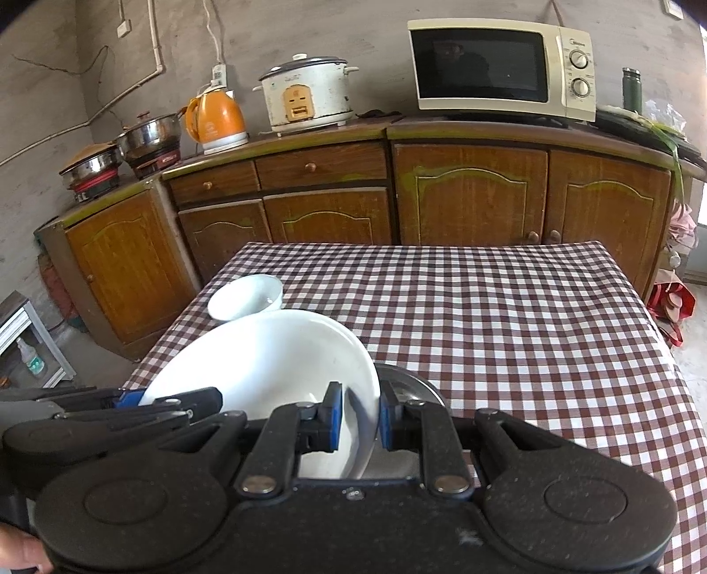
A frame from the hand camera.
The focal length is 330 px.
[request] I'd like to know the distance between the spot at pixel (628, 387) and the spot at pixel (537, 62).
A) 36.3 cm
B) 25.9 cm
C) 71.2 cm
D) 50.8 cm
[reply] C
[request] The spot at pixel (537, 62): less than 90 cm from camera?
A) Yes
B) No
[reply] A
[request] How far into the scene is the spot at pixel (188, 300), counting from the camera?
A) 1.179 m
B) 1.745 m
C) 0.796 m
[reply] A
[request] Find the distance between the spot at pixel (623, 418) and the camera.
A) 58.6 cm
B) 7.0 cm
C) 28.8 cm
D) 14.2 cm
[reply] C
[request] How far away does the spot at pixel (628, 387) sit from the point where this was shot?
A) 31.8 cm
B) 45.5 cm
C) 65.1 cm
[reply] A
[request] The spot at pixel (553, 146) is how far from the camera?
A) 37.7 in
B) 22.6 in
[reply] B
